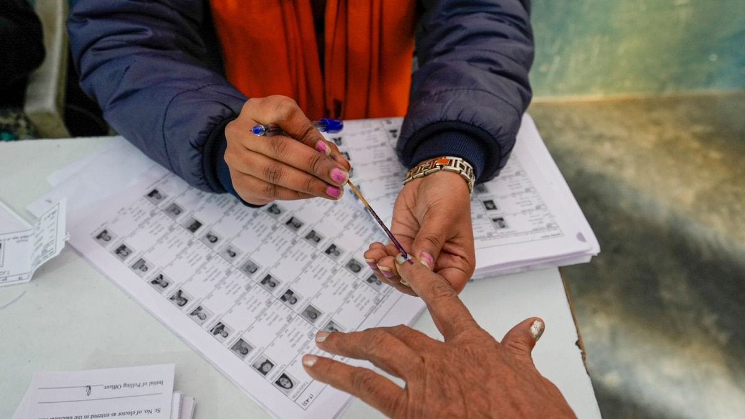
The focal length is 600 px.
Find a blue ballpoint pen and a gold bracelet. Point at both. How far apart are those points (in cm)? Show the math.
Blue ballpoint pen: pixel (318, 125), depth ≈ 58.1 cm
Gold bracelet: pixel (443, 166), depth ≈ 60.4 cm
Offset across the image ≈ 13.0 cm
Depth offset = 60.4 − 58.1 = 2.3 cm
Total distance = √(offset across the image² + depth offset²) = √(13.0² + 2.3²) = 13.2 cm
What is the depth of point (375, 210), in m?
0.630
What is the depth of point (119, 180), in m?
0.647
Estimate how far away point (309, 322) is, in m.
0.549
